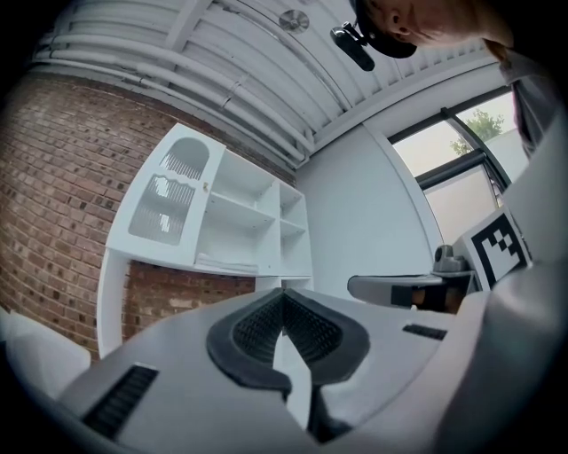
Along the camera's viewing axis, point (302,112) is 125.0 cm out.
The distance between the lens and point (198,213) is 45.6 cm.
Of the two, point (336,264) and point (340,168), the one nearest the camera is point (336,264).
